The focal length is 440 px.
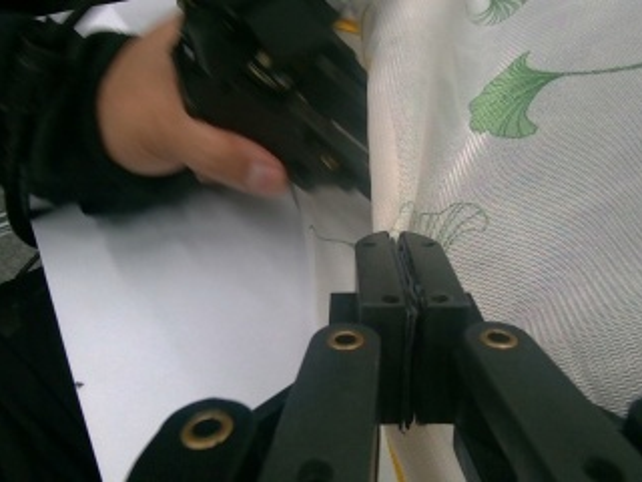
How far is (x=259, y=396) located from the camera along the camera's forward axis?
20.1 cm

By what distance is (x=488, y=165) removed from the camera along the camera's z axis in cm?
17.5

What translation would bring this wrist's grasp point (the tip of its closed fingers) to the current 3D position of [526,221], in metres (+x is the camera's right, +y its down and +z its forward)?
(0.063, -0.014, 0.054)

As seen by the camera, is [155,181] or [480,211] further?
[155,181]

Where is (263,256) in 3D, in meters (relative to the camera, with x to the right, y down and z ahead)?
(-0.032, 0.009, 0.251)

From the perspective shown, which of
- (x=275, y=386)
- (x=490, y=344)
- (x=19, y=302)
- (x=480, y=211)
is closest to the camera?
(x=490, y=344)

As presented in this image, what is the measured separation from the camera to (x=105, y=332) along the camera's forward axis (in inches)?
8.77

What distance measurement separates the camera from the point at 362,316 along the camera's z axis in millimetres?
81

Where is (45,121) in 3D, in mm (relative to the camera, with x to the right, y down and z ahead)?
(-133, -58, 221)

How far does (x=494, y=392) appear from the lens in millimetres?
58

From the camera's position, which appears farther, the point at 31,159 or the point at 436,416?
the point at 31,159

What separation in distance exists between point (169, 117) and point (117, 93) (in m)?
0.034

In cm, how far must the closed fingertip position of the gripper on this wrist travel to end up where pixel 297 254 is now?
14.3

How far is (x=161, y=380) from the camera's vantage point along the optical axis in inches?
8.10

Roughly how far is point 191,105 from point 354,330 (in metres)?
0.141

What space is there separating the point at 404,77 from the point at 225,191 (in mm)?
148

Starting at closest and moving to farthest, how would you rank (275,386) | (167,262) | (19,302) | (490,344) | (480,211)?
(490,344) → (480,211) → (275,386) → (167,262) → (19,302)

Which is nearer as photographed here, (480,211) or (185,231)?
(480,211)

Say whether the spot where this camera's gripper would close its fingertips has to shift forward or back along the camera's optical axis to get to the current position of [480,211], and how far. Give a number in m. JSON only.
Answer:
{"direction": "forward", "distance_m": 0.057}

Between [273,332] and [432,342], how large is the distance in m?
0.151

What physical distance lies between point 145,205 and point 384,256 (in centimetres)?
21.9

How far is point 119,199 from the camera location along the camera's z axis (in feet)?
0.858

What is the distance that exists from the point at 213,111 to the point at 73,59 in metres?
0.088

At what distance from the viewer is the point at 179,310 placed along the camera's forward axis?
0.755ft

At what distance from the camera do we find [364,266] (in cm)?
9.5

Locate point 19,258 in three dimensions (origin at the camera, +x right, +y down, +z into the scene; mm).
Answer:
(-757, 43, 1157)

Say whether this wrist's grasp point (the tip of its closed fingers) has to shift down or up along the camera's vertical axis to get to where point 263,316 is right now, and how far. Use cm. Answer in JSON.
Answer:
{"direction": "down", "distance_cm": 3.2}
